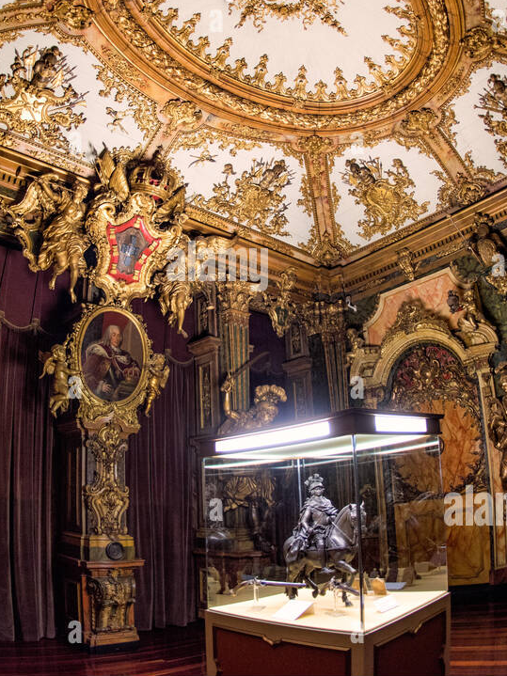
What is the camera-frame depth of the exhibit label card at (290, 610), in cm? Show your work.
Opposite edges: (272, 617), (313, 602)
True span across the line of sight ≈ 32.8 cm
Apparent span = √((313 - 272)² + (617 - 602)²) = 44 px
Focal length ≈ 670 px
Distance = focal length · true span / apparent span = 670 · 32.8 / 44 = 499.5 cm
